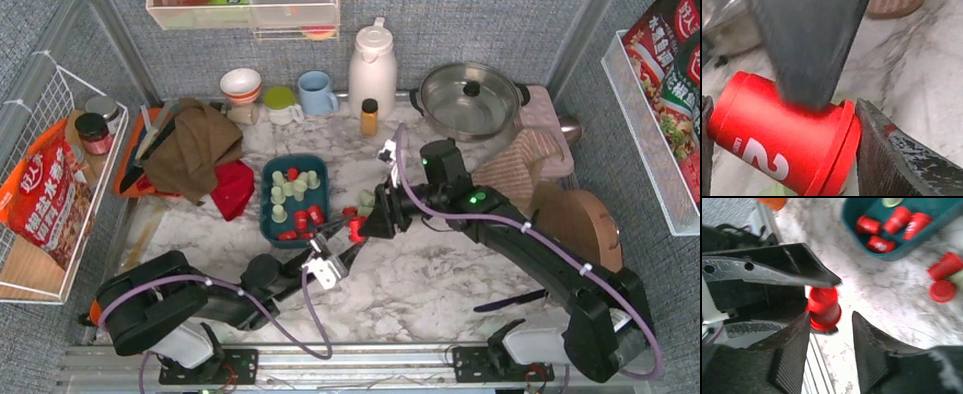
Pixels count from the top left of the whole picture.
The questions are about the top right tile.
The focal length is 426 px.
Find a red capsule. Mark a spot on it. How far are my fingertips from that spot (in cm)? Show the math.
Where the fingertips would meet: pixel (774, 108), depth ≈ 15.0 cm
Red capsule: pixel (777, 146), depth ≈ 12.4 cm
Forward = object depth - fingertip depth = 12.4 - 15.0 = -2.6 cm
Right of the fingertips ≈ 0.2 cm
Down from the fingertips ≈ 0.8 cm
Total distance = √(forward² + right² + down²) = √((-2.6)² + 0.2² + 0.8²) = 2.7 cm
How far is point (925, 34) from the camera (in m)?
0.455
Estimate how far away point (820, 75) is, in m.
0.123
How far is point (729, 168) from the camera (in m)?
0.465
